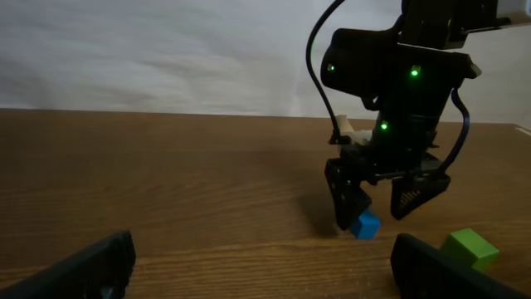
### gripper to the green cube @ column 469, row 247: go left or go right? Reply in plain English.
The answer is right.

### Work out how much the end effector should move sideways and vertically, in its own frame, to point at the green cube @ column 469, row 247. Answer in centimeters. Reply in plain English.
Move 20.2 centimeters to the right and 12.7 centimeters down.

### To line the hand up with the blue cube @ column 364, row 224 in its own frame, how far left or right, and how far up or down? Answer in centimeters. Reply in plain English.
The sideways and vertical offset from the gripper's axis to the blue cube @ column 364, row 224 is 12.8 centimeters to the right and 16.3 centimeters down.

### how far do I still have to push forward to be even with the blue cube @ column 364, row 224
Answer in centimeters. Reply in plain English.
It's 19.8 centimeters.

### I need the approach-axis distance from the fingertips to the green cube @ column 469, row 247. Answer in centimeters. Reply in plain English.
12.7 centimeters ahead.

